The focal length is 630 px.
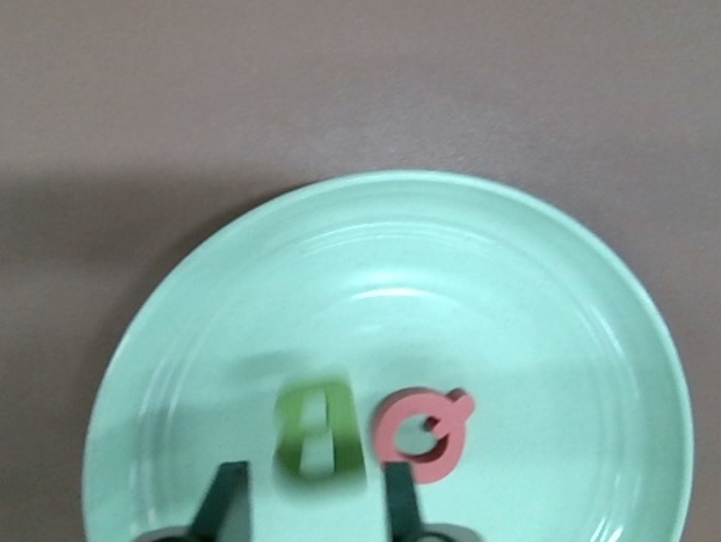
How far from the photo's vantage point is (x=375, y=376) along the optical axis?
21.6cm

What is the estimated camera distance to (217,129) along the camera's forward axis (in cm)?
20.6

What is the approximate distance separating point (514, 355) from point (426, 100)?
0.306 ft

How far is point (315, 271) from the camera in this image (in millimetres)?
206

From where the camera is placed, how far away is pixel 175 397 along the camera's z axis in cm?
20.3

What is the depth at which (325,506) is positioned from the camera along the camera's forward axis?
0.219m

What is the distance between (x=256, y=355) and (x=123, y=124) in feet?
0.283

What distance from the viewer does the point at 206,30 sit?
203 millimetres

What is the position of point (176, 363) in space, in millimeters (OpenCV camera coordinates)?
(-58, 29, 200)

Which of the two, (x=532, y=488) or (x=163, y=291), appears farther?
(x=532, y=488)

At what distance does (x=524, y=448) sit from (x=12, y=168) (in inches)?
7.73

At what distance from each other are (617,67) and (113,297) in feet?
0.629

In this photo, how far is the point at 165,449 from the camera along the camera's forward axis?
8.07 inches

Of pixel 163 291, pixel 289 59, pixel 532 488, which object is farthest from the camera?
pixel 532 488

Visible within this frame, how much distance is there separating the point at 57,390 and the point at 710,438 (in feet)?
0.787

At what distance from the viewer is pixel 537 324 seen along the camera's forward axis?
0.219 metres

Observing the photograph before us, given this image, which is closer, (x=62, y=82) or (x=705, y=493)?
(x=62, y=82)

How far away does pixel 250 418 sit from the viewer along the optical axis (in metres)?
0.211

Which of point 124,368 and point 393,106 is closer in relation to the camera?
point 124,368

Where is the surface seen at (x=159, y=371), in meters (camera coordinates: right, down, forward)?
(-0.063, 0.031, 0.196)

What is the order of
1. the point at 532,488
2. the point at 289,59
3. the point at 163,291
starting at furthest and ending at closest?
1. the point at 532,488
2. the point at 289,59
3. the point at 163,291

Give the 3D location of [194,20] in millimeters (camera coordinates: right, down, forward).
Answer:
(-53, -81, 202)

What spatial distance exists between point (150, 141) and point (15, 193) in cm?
4.6
